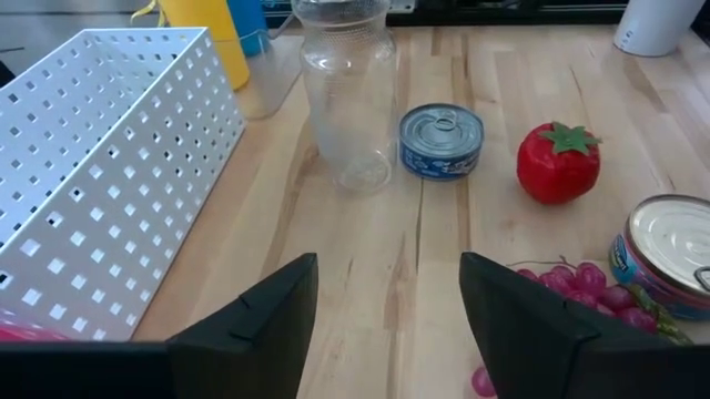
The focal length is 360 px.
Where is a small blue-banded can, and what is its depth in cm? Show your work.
Pixel: (439, 126)
Edges: (401, 141), (482, 141)
Span in the image = 482 - 401 = 81 px
Physical span ~ 7.8 cm
Distance from the camera = focal length * physical span / span in the image = 360 * 7.8 / 81 = 34.7 cm
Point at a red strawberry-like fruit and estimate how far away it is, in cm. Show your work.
Pixel: (558, 151)
Edges: (557, 203), (560, 124)
Span in the image = sqrt((560 - 557)**2 + (203 - 124)**2) = 79 px
Physical span ~ 6.8 cm
Distance from the camera = focal length * physical span / span in the image = 360 * 6.8 / 79 = 31.0 cm
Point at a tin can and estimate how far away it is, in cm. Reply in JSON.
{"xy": [659, 254], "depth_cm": 24.3}
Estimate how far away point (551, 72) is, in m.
0.46
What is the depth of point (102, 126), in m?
0.40
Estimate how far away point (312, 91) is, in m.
0.29
